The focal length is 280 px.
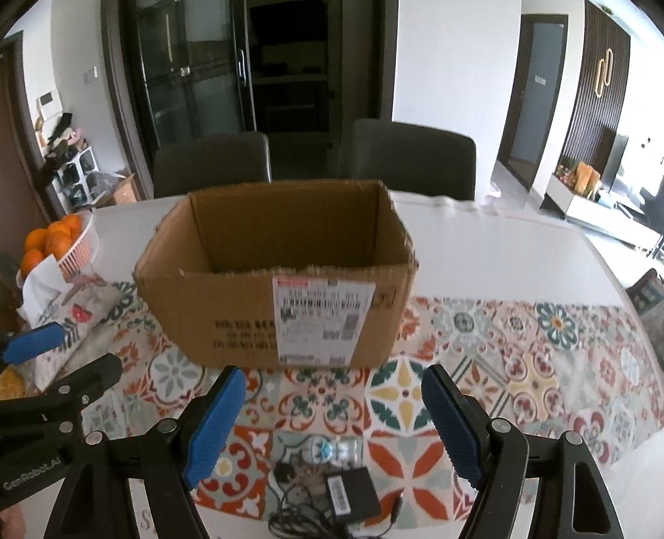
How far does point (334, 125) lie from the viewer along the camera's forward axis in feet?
4.91

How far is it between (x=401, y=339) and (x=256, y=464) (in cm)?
22.2

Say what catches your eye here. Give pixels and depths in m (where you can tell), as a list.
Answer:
- black adapter (351, 494): 0.176 m
- patterned cloth (534, 346): 0.311 m
- cardboard box (280, 273): 0.193 m
- small clear bottle (334, 450)

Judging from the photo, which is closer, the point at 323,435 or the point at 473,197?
the point at 323,435

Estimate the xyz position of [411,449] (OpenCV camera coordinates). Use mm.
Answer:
(81, 180, 231)

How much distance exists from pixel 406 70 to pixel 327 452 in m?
1.40

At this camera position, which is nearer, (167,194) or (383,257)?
(383,257)

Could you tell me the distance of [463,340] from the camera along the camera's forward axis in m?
0.33

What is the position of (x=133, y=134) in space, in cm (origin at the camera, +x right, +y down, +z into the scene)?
(-122.7, -87.7, 127.2)

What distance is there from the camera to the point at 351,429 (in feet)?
0.82

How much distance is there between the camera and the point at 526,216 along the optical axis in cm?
56.1

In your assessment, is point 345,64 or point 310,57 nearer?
point 345,64

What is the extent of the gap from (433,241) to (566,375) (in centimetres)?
31.8

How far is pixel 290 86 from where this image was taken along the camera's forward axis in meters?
2.60

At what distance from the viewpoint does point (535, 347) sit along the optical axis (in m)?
0.31

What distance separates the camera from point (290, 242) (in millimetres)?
351

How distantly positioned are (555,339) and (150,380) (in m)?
0.58

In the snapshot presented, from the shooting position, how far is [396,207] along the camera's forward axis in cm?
55.1
